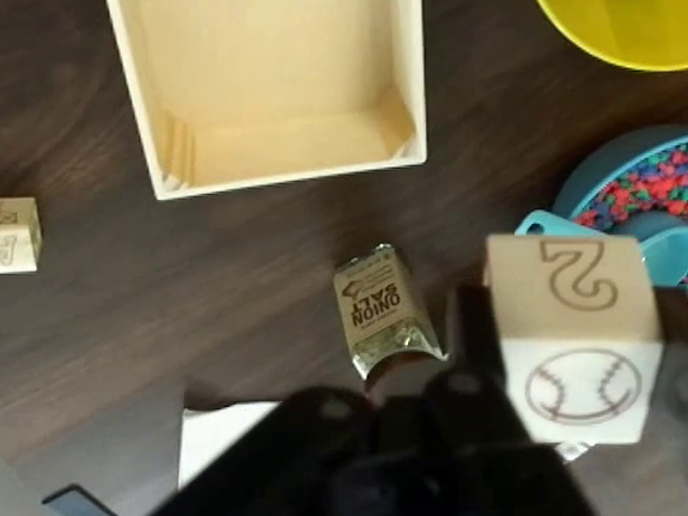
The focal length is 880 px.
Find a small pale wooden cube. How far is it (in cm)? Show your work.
Pixel: (2, 234)
Edges: (1, 199), (5, 273)
Apparent size = sqrt((5 - 1)^2 + (273 - 199)^2) = 74 px
True size ≈ 3.9 cm
Distance from the camera = focal length * true size / apparent size = 880 * 3.9 / 74 = 46.4 cm
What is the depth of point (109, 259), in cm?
50.4
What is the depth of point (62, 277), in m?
0.505
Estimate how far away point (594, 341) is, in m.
0.150
